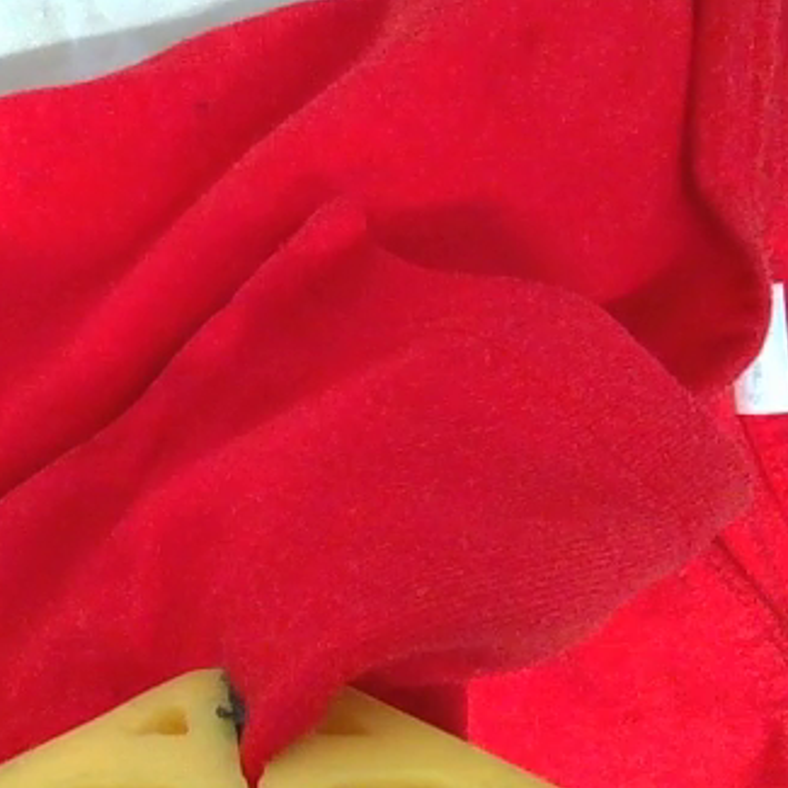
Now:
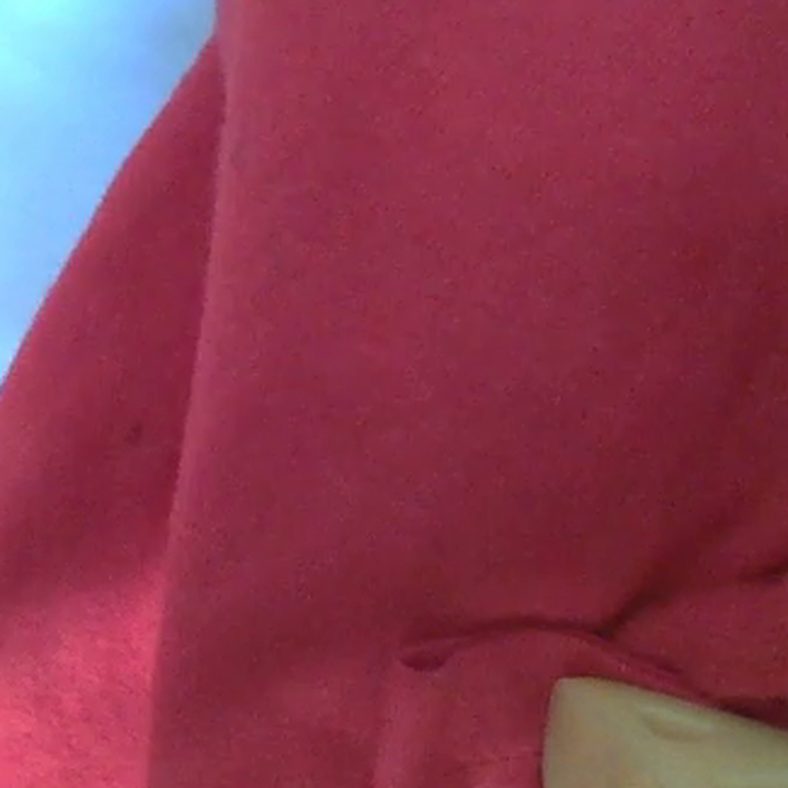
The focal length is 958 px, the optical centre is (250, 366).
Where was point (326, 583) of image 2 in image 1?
out of view
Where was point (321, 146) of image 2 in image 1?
out of view
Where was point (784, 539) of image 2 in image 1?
out of view
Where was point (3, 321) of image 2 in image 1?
out of view
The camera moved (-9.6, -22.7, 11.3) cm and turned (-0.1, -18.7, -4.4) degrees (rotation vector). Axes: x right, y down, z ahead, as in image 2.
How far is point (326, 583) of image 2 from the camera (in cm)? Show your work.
In image 1: out of view, so can't triangulate
Depth by eye ≈ 9.7 cm
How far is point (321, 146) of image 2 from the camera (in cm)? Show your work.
In image 1: out of view, so can't triangulate
Depth by eye ≈ 9.2 cm
